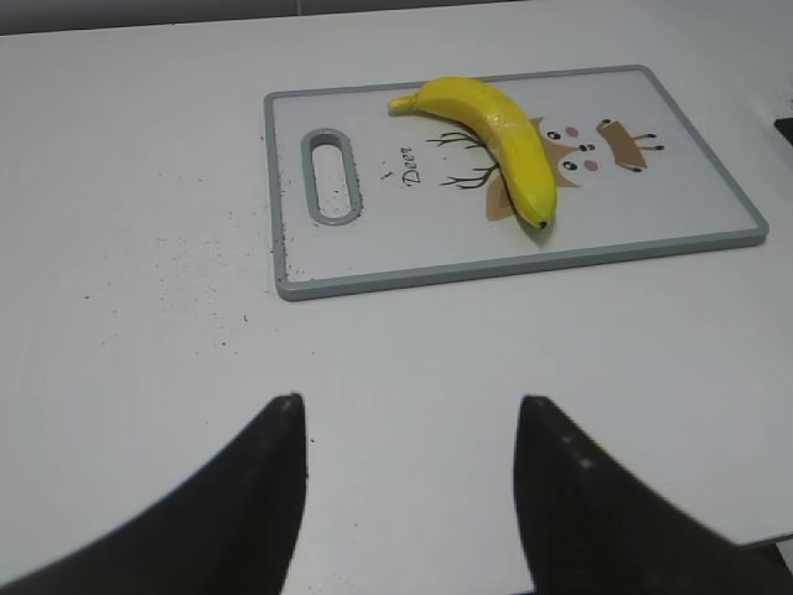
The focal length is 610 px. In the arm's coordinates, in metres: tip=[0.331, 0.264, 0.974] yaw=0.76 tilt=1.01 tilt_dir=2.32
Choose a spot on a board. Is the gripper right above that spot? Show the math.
Board: pixel (425, 216)
Going straight down, the gripper lands: below the image
Offset right in the image ≈ 0.021 m
Offset up in the image ≈ 0.269 m
Image right, in the arm's axes = (cos(yaw), sin(yaw)) = (cos(0.76), sin(0.76)) = (0.725, 0.689)
Image up, in the arm's axes = (-sin(yaw), cos(yaw)) = (-0.689, 0.725)
Move = offset right × image right + offset up × image up = 0.021 × (0.725, 0.689) + 0.269 × (-0.689, 0.725) = (-0.170, 0.209) m
New position = tip + move = (0.331, 0.264) + (-0.170, 0.209) = (0.161, 0.473) m
Distance to move = √((-0.170)² + 0.209²) = 0.269 m
Lined up (within 0.02 m)? 0.269 ≥ 0.02, so no
